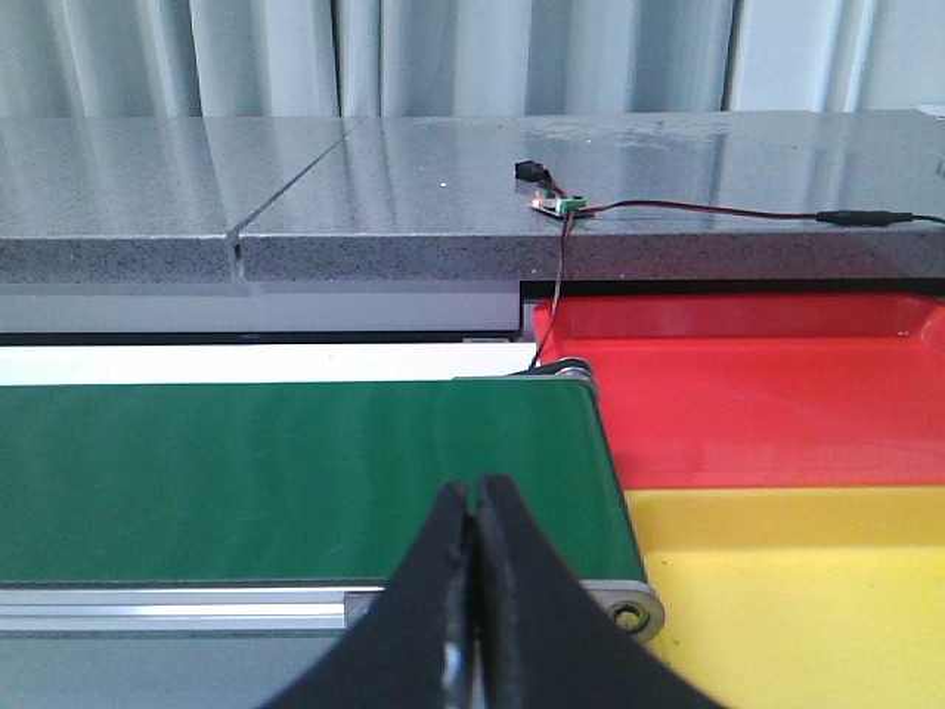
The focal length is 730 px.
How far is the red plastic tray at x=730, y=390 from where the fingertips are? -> Around 0.445 m, I'd say.
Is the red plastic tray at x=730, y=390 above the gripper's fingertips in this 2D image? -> Yes.
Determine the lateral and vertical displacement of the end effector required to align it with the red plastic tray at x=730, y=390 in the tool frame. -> The in-plane displacement from the gripper axis to the red plastic tray at x=730, y=390 amounts to 0.181 m to the right and 0.148 m down.
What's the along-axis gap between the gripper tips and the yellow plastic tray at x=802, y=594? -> Still 0.184 m.
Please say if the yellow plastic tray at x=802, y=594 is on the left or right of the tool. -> Right, as far as I can tell.
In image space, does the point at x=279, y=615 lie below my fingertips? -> Yes.
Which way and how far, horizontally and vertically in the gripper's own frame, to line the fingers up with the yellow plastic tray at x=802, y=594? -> Move the gripper 0.153 m to the right and 0.163 m down.
